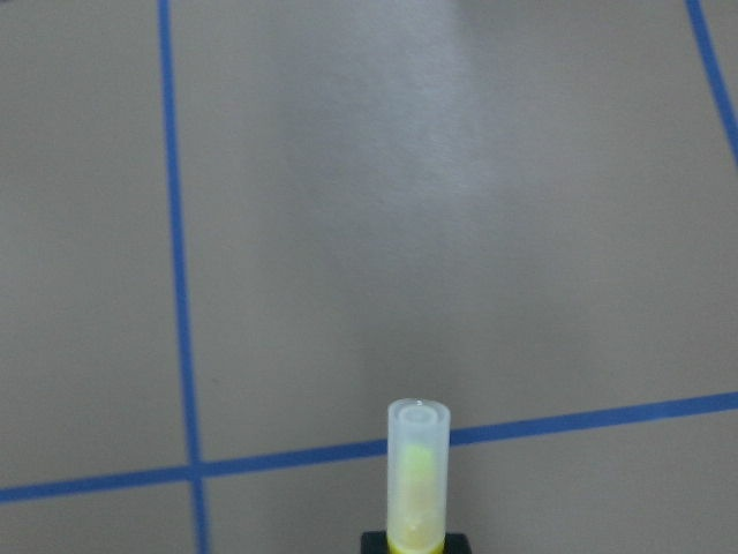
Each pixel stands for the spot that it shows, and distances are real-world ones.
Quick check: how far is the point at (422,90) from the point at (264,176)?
13.2cm
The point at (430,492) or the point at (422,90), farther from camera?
I'd go with the point at (422,90).
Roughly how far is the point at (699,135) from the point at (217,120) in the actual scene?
Around 34.4cm.
